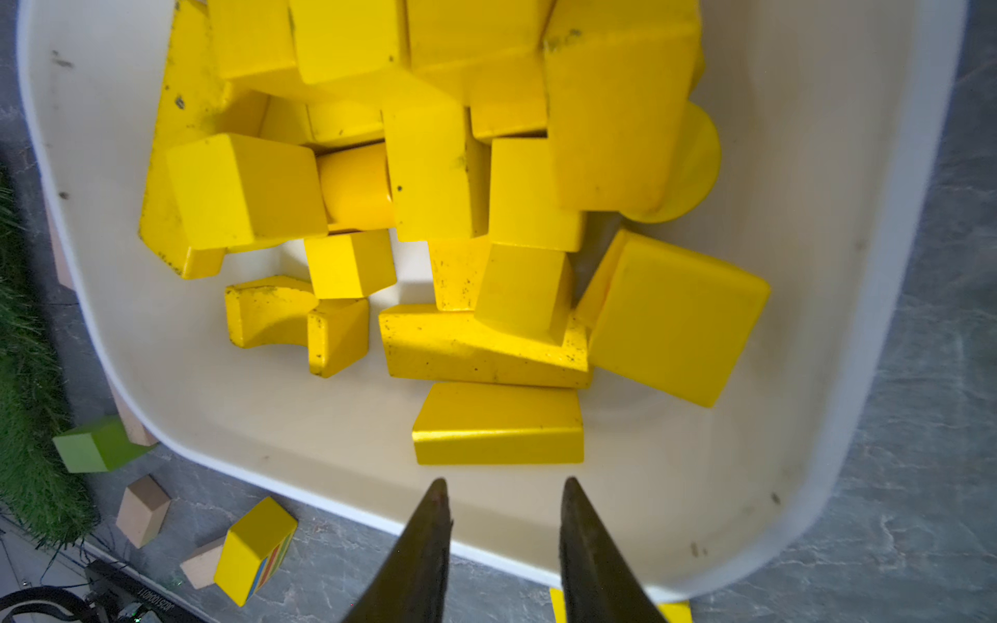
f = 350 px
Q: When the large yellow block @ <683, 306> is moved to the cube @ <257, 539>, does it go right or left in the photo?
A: left
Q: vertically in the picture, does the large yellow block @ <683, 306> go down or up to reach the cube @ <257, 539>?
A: down
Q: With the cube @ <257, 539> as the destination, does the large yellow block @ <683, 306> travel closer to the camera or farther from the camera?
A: farther
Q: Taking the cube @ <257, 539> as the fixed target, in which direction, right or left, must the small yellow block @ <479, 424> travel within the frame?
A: left
